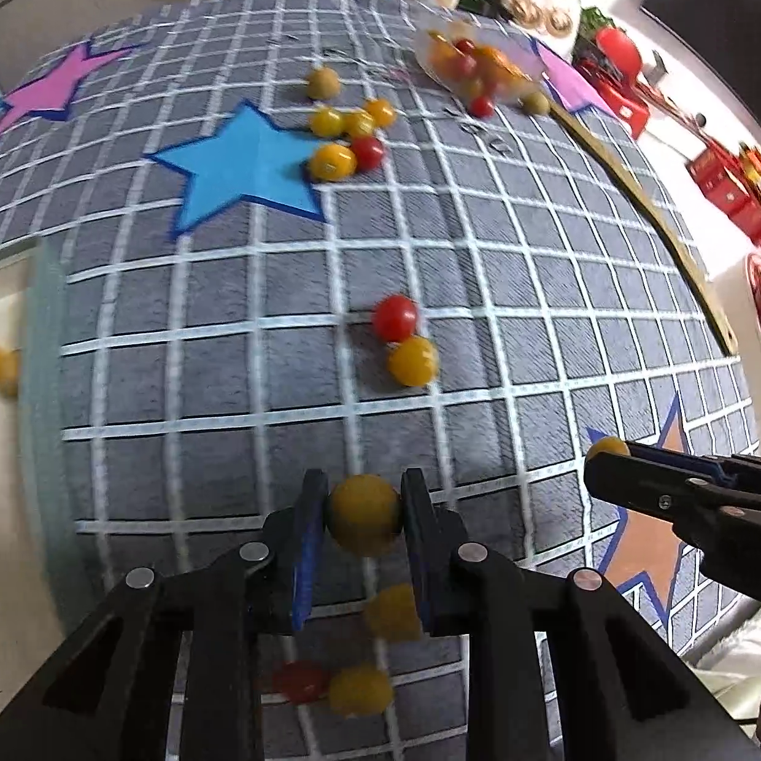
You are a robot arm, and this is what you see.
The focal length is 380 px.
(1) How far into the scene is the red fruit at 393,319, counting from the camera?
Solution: approximately 16.1 centimeters
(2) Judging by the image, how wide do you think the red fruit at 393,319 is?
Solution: approximately 2.0 centimeters
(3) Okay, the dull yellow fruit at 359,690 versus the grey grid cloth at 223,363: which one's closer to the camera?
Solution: the dull yellow fruit
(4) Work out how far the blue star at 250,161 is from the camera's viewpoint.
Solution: approximately 19.5 centimeters
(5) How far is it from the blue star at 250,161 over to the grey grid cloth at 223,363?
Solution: approximately 13.2 centimeters
